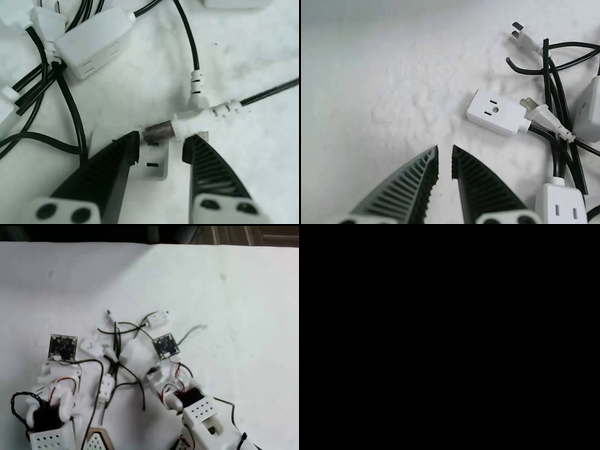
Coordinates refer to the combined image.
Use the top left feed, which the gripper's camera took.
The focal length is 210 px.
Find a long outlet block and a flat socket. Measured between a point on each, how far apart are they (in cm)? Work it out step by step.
Long outlet block: at (96, 39), depth ≈ 12.9 cm
Flat socket: at (156, 169), depth ≈ 14.0 cm
Difference in the image plane ≈ 9.0 cm
Depth difference = 14.0 - 12.9 = 1.1 cm
Total distance = √(difference in the image plane² + depth difference²) = √(9.0² + 1.1²) = 9.1 cm
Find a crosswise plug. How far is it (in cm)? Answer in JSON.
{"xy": [203, 122], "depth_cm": 12.7}
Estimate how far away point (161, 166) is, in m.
0.140
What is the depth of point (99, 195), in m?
0.084
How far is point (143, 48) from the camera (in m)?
0.156
